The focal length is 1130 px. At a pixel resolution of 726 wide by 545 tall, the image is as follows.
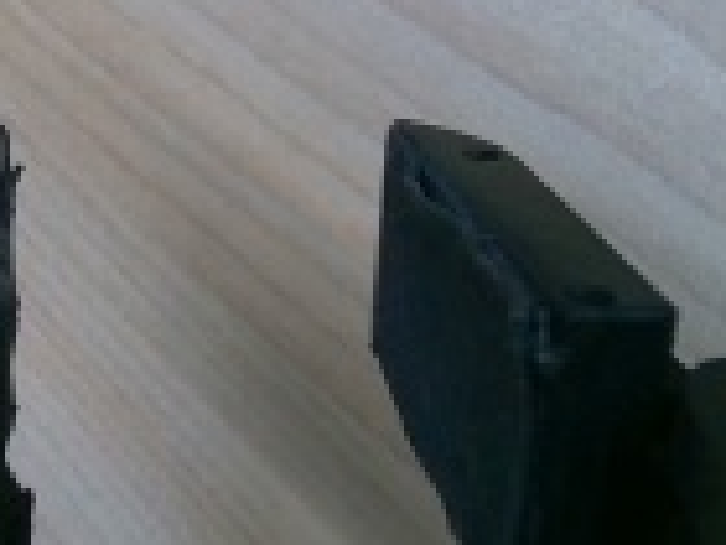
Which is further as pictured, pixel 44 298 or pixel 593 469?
pixel 44 298

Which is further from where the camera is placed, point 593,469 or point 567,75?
point 567,75

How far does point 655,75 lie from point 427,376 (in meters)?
0.068

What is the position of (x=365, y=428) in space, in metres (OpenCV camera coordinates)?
(0.000, 0.018, 0.140)

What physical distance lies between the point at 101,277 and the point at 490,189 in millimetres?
69

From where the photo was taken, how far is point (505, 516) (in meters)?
0.081

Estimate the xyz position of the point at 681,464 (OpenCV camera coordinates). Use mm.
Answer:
(18, 11, 74)

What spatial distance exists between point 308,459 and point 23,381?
3.7 cm

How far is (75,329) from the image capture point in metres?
0.142

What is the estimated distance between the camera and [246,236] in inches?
5.65

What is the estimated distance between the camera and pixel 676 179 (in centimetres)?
14.4

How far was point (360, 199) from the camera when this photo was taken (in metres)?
0.144

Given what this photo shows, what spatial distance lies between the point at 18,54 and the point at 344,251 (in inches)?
2.03

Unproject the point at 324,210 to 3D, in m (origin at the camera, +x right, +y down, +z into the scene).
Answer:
(-0.005, -0.008, 0.144)

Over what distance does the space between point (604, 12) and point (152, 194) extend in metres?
0.061

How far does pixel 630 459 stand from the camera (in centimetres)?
7.8

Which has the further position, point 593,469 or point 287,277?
point 287,277

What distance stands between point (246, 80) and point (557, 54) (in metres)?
0.039

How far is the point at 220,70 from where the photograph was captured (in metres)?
0.147

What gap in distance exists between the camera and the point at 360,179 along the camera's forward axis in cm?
14.4

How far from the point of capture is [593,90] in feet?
0.479
